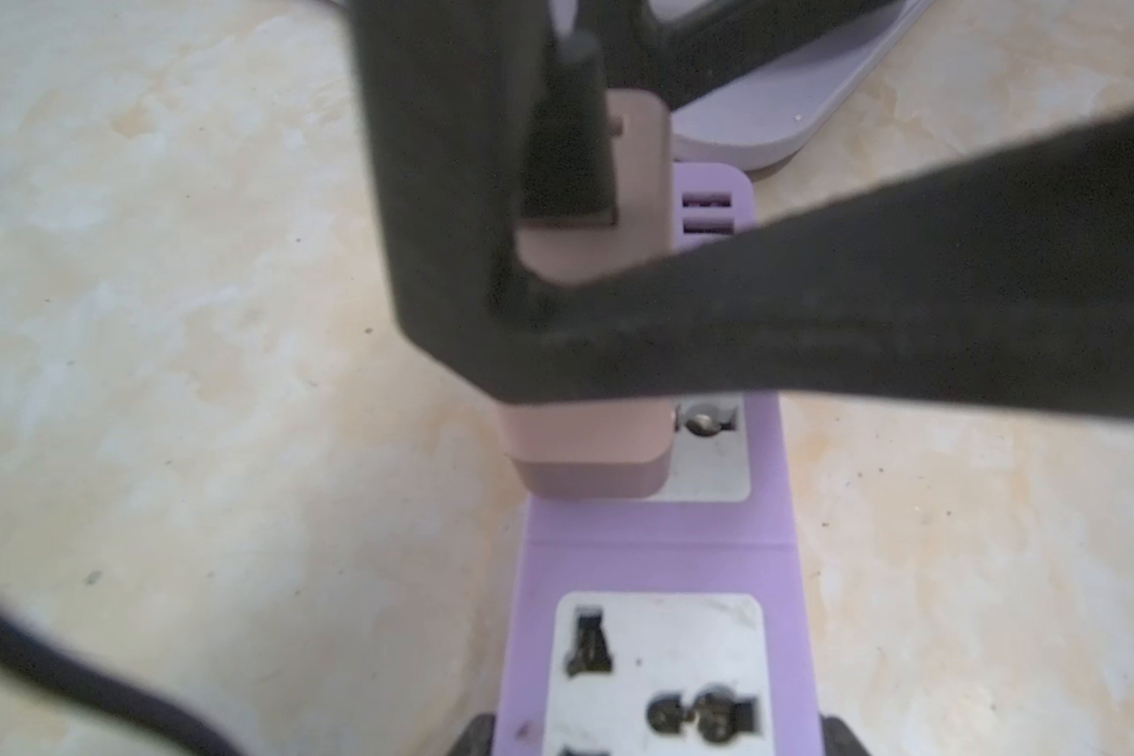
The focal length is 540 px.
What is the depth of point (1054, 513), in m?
0.128
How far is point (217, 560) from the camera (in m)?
0.116
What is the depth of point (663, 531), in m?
0.090
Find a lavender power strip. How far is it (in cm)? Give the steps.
Position in the image: (596, 546)
Edge pixels: (509, 636), (808, 636)
Apparent size = 808 − 509 = 299 px
Real size ≈ 4.5 cm
Depth = focal length × real size / apparent size = 540 × 4.5 / 299 = 8.1 cm
